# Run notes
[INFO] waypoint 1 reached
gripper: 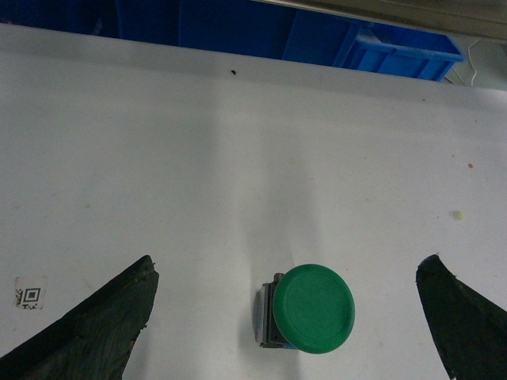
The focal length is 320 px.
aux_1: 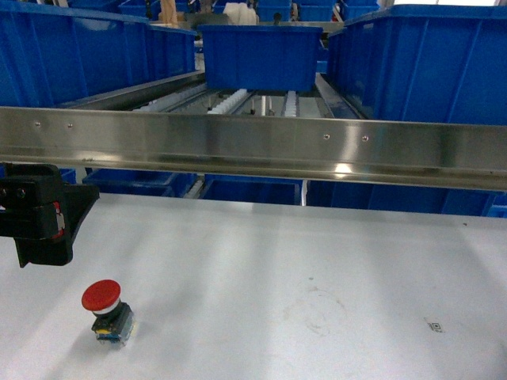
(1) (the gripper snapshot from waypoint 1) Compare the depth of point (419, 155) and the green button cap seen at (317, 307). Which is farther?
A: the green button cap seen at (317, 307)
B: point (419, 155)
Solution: B: point (419, 155)
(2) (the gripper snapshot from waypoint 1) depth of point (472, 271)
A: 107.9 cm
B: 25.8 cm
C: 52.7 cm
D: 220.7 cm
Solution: B: 25.8 cm
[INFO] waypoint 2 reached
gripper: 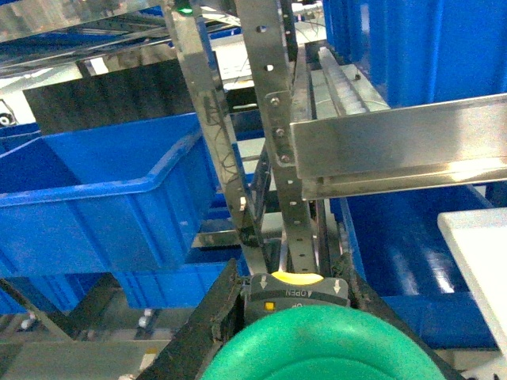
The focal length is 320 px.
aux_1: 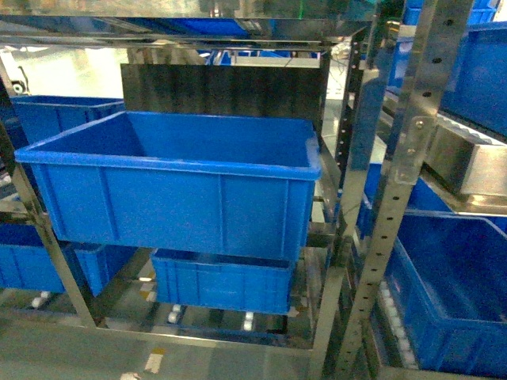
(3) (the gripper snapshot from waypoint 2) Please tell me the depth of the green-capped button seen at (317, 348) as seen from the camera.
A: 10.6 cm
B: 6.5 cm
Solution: B: 6.5 cm
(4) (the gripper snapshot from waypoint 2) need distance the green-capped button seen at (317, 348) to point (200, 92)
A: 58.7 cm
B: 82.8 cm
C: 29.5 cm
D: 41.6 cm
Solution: D: 41.6 cm
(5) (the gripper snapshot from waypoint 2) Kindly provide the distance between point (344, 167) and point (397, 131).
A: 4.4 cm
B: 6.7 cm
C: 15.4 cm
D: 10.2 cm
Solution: B: 6.7 cm
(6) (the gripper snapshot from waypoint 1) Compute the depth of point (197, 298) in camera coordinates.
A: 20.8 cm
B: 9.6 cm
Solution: A: 20.8 cm
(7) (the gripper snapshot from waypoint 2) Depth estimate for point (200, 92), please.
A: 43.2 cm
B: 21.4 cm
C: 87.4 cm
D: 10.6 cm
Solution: A: 43.2 cm
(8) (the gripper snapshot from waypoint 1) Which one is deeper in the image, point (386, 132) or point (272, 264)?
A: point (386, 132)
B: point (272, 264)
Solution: A: point (386, 132)
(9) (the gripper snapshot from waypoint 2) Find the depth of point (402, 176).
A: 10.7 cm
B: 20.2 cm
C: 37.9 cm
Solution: C: 37.9 cm
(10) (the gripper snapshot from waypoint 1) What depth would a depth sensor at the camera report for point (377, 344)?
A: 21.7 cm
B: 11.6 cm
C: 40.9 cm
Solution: A: 21.7 cm
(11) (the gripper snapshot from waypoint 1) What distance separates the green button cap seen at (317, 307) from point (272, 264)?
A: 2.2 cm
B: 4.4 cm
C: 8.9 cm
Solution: C: 8.9 cm
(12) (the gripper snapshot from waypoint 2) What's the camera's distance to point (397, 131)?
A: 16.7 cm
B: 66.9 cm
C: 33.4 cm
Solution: C: 33.4 cm
